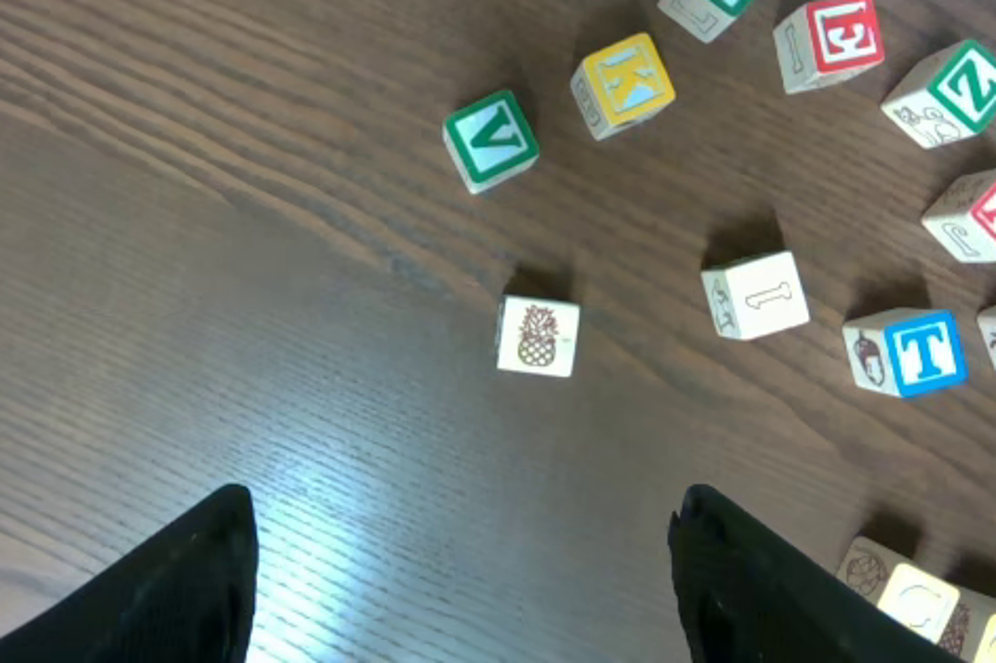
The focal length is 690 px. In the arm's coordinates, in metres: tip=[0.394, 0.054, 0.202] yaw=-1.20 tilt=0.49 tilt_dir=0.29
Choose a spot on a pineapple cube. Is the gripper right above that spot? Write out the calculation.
Pineapple cube: at (538, 335)
Going straight down, the gripper lands at: (435, 374)
Gap right in the image ≈ 0.041 m
Gap up in the image ≈ 0.020 m
Image right, in the arm's axes = (cos(yaw), sin(yaw)) = (cos(-1.20), sin(-1.20)) = (0.362, -0.932)
Image up, in the arm's axes = (-sin(yaw), cos(yaw)) = (0.932, 0.362)
Move = gap right * image right + gap up * image up = 0.041 * (0.362, -0.932) + 0.020 * (0.932, 0.362) = (0.033, -0.031) m
Target = tip + move = (0.394, 0.054) + (0.033, -0.031) = (0.427, 0.023) m
Distance to move = sqrt(0.033^2 + (-0.031)^2) = 0.045 m
Lined up (within 0.02 m)? 0.045 >= 0.02, so no
